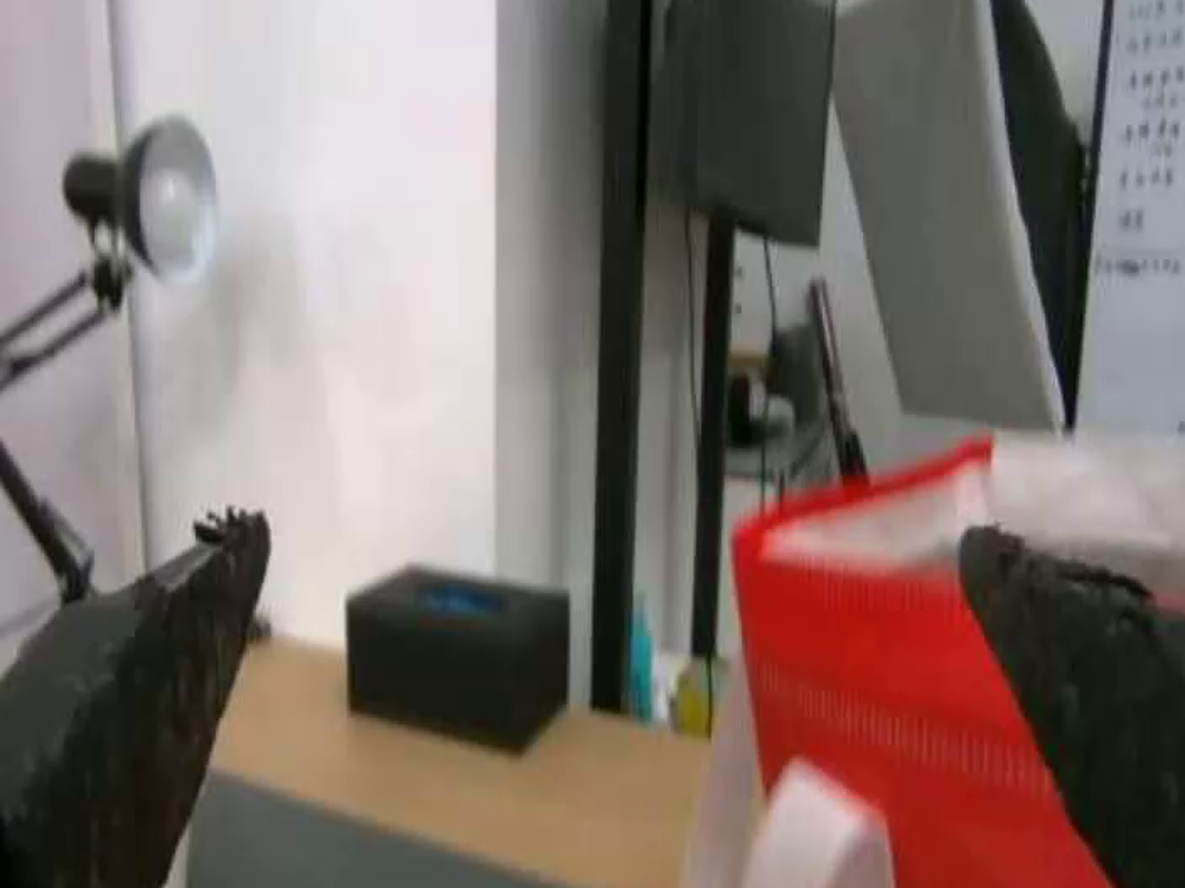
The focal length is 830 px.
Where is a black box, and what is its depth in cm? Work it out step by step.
Location: (452, 654)
Edges: (348, 638), (567, 676)
Size in pixels = √((567 − 348)² + (676 − 638)²) = 222 px
Real size ≈ 22.5 cm
Depth = focal length × real size / size in pixels = 830 × 22.5 / 222 = 84.1 cm
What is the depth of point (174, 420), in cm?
107.3
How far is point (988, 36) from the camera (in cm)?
139.2
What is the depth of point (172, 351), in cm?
105.5
